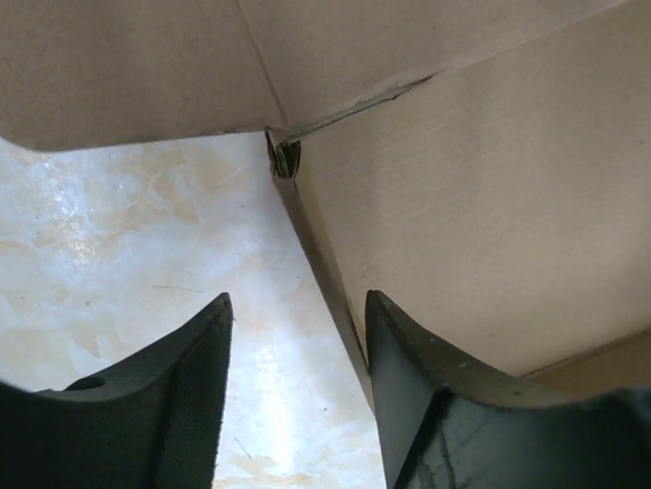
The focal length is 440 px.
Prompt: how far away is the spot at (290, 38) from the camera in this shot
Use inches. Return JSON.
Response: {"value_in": 6}

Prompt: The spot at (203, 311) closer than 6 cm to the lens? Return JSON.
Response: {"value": false}

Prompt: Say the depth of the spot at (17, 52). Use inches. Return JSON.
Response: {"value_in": 5}

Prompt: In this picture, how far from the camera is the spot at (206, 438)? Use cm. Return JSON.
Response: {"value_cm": 10}

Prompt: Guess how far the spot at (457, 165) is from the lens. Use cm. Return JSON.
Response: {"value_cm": 18}

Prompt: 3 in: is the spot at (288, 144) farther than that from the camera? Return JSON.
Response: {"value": true}

